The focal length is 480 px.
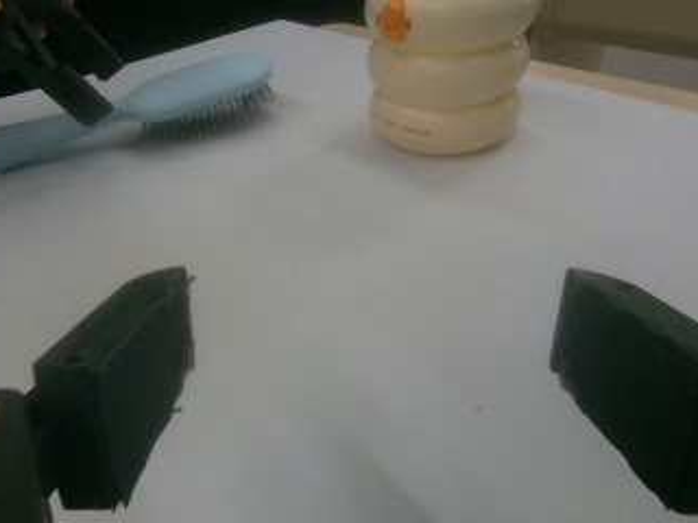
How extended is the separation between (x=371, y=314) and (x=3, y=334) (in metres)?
0.171

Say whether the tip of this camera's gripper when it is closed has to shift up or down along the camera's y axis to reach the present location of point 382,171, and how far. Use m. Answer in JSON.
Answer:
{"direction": "up", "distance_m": 0.065}

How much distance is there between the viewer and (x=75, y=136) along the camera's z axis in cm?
35.1

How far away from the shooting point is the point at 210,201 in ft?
0.957

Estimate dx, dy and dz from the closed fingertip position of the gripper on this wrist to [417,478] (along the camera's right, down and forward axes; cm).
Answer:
(1.8, 6.3, 4.0)

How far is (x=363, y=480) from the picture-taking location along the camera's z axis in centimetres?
15.3

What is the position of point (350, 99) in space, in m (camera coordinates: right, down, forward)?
(0.001, -0.140, 0.407)

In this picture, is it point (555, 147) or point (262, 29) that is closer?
point (555, 147)

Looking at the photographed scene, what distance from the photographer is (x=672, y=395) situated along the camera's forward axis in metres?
0.072

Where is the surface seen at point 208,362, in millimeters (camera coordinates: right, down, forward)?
(-58, 42, 192)

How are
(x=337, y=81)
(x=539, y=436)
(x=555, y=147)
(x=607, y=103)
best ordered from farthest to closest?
(x=337, y=81)
(x=607, y=103)
(x=555, y=147)
(x=539, y=436)

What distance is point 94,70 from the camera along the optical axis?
1.207ft

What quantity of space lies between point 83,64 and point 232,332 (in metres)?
0.290

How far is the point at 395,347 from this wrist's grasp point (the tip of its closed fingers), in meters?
0.089

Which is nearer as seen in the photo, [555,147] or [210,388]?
[210,388]

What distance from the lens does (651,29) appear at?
1.447 meters

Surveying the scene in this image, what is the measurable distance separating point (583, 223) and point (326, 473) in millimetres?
189

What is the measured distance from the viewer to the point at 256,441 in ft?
0.540

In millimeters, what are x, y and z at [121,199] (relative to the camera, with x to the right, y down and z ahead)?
(-147, -40, 299)

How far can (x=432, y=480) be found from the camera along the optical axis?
15.2 centimetres

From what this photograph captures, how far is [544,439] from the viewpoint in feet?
0.531

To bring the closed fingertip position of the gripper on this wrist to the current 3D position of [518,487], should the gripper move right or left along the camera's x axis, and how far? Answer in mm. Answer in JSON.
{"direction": "right", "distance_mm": 49}

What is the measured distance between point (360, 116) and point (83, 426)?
13.73 inches

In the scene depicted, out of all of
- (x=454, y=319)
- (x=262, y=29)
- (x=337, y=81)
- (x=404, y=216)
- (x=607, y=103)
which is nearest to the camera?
(x=454, y=319)

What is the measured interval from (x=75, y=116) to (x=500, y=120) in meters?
0.283

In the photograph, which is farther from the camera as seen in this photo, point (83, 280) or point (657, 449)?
point (83, 280)

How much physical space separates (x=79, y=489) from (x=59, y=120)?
35.9 cm
